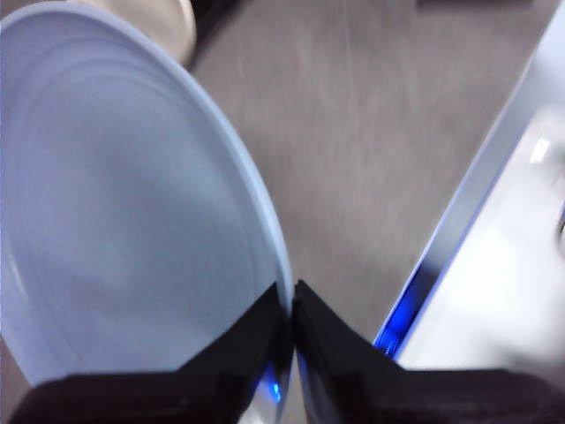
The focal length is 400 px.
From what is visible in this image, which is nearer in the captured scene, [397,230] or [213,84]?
[397,230]

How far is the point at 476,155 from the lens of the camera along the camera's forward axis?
46.4 centimetres

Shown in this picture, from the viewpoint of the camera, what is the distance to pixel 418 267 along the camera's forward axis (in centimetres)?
43.7

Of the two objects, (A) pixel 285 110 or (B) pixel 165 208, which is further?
(A) pixel 285 110

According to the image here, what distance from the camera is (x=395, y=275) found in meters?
0.434

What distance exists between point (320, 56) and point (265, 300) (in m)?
0.466

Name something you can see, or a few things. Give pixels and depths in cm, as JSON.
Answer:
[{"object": "blue plate", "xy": [114, 221], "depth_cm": 17.9}]

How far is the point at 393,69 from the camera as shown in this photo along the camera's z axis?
508 millimetres

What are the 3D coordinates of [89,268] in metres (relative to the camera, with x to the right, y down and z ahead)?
(-0.095, 0.027, 0.192)

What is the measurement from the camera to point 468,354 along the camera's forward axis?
405mm

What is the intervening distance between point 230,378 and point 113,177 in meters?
0.130

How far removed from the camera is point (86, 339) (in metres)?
0.195

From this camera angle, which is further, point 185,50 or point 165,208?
point 185,50

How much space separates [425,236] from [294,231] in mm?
145

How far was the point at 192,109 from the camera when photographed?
131mm

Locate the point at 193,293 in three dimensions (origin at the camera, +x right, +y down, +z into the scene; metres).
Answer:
(-0.040, 0.034, 0.167)

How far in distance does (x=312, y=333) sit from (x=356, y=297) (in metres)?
0.346

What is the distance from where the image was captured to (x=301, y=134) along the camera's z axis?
1.595 feet
